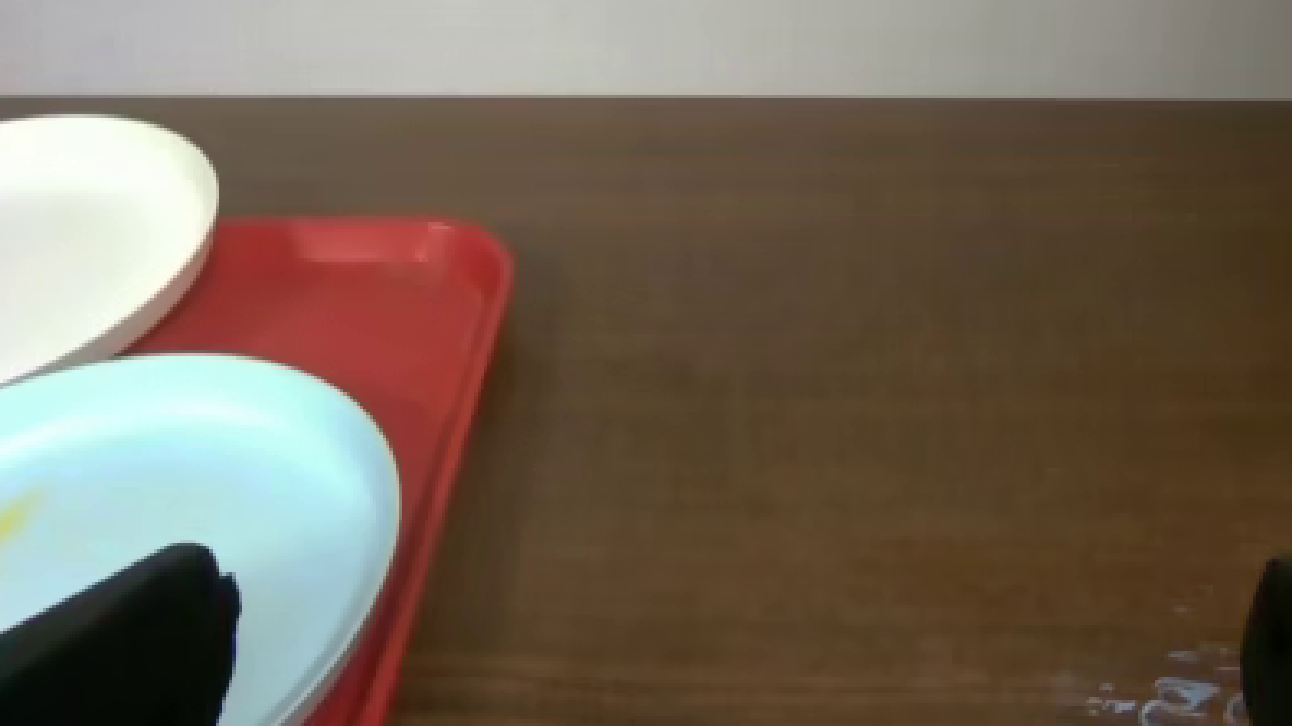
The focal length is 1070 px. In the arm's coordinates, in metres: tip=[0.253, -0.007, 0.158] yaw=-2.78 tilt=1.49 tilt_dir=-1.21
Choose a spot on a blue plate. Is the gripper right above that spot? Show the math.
Blue plate: pixel (27, 531)
Going straight down, the gripper lands: below the picture
Offset right in the picture ≈ -0.215 m
Offset up in the picture ≈ 0.166 m
Picture right, in the arm's axes = (cos(yaw), sin(yaw)) = (cos(-2.78), sin(-2.78)) = (-0.935, -0.354)
Picture up, in the arm's axes = (-sin(yaw), cos(yaw)) = (0.354, -0.935)
Move = offset right · picture right + offset up · picture up = -0.215 · (-0.935, -0.354) + 0.166 · (0.354, -0.935) = (0.260, -0.079) m
Goal = tip + move = (0.253, -0.007) + (0.260, -0.079) = (0.513, -0.086) m
Distance to move = √(0.260² + (-0.079)²) = 0.272 m
Lined up (within 0.02 m)? 0.272 ≥ 0.02, so no
